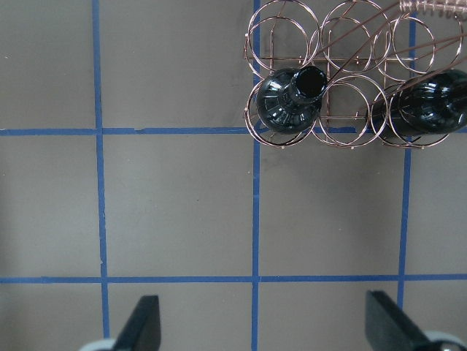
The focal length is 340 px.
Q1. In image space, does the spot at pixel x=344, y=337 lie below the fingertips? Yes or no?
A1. yes

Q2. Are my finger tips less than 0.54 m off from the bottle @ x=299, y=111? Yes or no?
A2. yes

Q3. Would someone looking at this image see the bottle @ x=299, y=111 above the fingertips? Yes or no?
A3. yes

